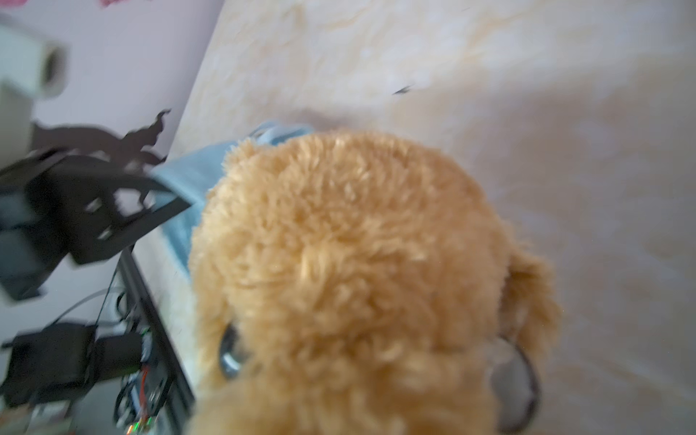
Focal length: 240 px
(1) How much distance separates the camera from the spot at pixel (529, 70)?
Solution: 17.3 cm.
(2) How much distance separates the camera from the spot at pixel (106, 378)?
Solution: 34.2 cm.
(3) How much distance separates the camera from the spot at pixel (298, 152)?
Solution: 6.7 cm.
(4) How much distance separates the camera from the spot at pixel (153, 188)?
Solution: 18.5 cm.
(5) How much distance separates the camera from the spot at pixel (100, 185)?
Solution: 16.4 cm.
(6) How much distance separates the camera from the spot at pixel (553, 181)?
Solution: 15.3 cm.
